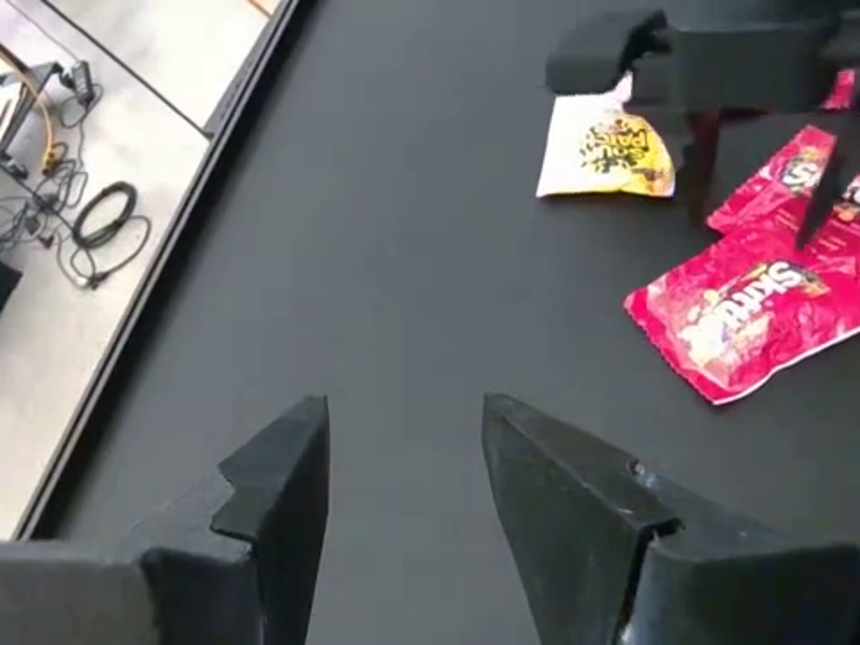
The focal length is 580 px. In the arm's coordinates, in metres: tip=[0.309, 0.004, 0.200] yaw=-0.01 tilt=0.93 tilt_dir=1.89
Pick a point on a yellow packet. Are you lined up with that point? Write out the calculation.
Yellow packet: pixel (606, 153)
Going straight down, the gripper lands at: (551, 565)
Offset right in the picture ≈ 0.073 m
Offset up in the picture ≈ 0.226 m
Picture right, in the arm's axes = (cos(yaw), sin(yaw)) = (cos(-0.01), sin(-0.01)) = (1.000, -0.010)
Picture up, in the arm's axes = (-sin(yaw), cos(yaw)) = (0.010, 1.000)
Move = offset right · picture right + offset up · picture up = 0.073 · (1.000, -0.010) + 0.226 · (0.010, 1.000) = (0.075, 0.225) m
New position = tip + move = (0.309, 0.004) + (0.075, 0.225) = (0.384, 0.229) m
Distance to move = √(0.075² + 0.225²) = 0.237 m
Lined up (within 0.02 m)? 0.237 ≥ 0.02, so no
